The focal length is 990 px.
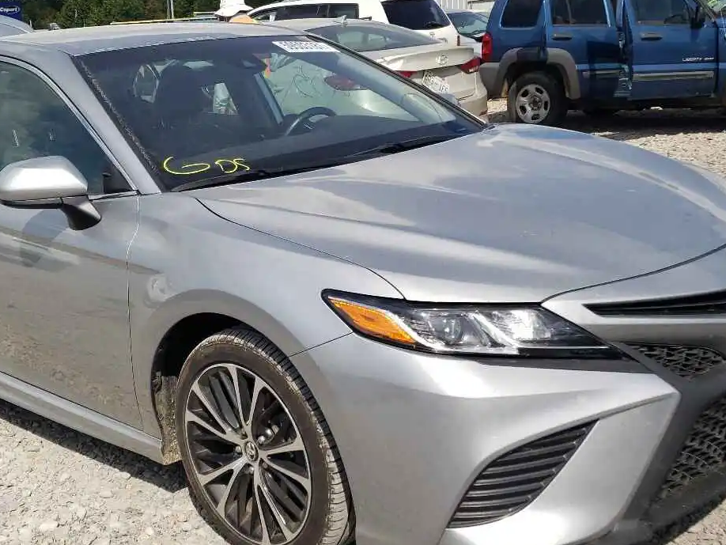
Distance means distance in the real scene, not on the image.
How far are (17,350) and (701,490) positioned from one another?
2487mm

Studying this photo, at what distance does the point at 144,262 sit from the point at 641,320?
152 centimetres

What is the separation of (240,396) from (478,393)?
0.82 m

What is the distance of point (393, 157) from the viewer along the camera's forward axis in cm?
354

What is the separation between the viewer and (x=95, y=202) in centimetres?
328

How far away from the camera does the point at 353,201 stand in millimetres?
3028

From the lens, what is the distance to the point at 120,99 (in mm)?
3499

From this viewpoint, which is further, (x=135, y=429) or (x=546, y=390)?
(x=135, y=429)

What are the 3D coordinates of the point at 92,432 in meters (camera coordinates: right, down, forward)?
(-0.97, 0.57, 3.54)

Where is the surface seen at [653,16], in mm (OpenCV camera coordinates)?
(3170, -2798, 10922)

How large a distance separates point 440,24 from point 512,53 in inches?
110

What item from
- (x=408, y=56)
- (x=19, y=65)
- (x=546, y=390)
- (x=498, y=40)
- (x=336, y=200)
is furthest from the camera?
(x=498, y=40)

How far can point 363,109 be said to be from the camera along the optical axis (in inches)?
155

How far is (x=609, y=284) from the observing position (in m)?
2.56

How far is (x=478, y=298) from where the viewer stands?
8.26ft

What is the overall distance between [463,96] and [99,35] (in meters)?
6.11

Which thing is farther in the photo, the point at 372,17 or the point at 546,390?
the point at 372,17

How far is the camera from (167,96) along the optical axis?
11.8 ft

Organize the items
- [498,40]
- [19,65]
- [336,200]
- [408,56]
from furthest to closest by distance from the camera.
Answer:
[498,40] > [408,56] > [19,65] > [336,200]

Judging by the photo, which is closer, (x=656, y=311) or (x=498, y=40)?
(x=656, y=311)

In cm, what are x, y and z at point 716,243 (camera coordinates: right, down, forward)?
(102, -8, 289)

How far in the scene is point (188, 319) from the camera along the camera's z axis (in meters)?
3.04

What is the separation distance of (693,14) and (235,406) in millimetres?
9171
